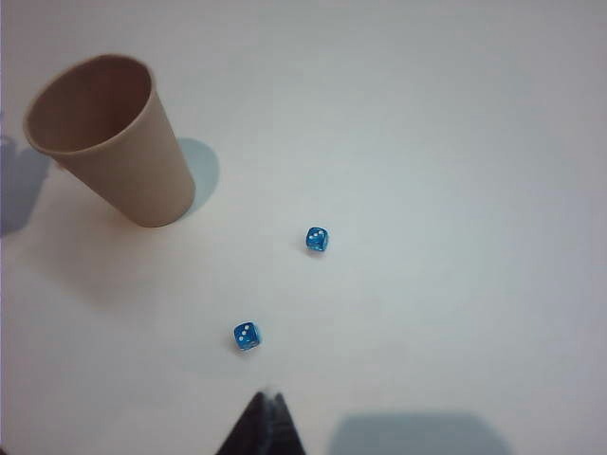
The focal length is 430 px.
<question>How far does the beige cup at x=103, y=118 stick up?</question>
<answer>It's 9.4 centimeters tall.</answer>
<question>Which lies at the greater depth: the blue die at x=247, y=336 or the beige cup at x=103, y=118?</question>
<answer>It's the beige cup.</answer>
